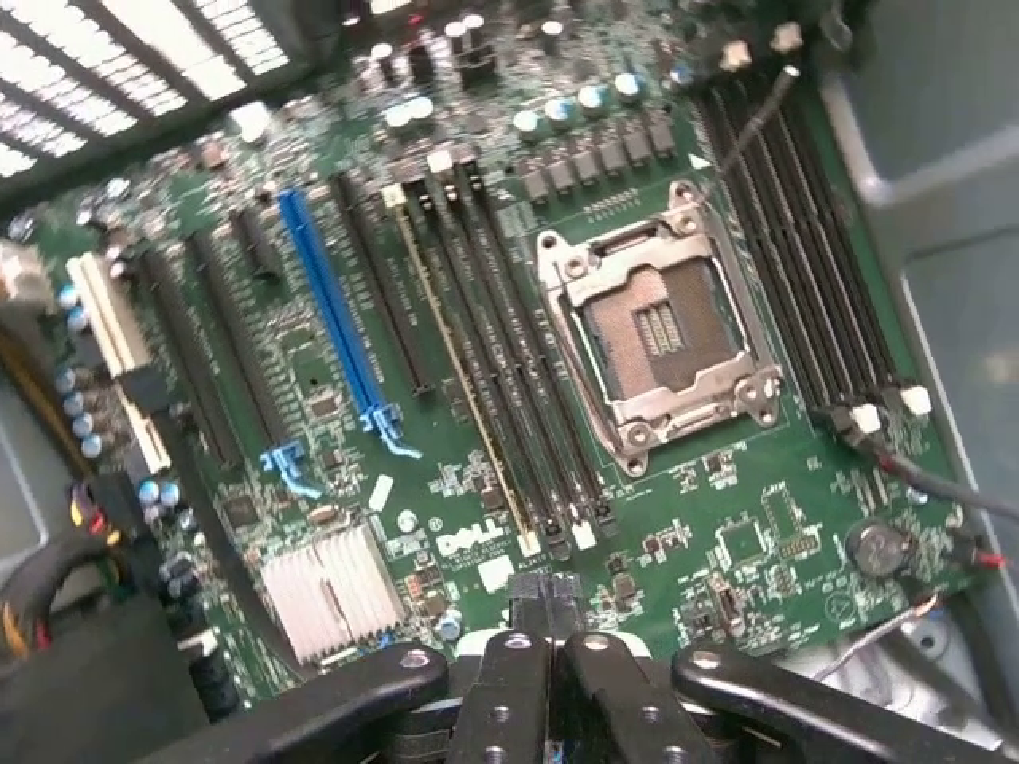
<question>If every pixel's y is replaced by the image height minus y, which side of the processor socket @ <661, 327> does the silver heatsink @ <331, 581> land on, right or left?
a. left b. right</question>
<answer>a. left</answer>
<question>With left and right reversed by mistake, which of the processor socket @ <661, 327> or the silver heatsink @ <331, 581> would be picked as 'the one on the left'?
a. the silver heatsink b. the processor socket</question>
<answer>b. the processor socket</answer>
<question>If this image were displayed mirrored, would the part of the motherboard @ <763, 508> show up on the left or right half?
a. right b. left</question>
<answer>b. left</answer>
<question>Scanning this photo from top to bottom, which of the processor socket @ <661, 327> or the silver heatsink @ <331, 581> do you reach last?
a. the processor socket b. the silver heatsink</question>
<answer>b. the silver heatsink</answer>
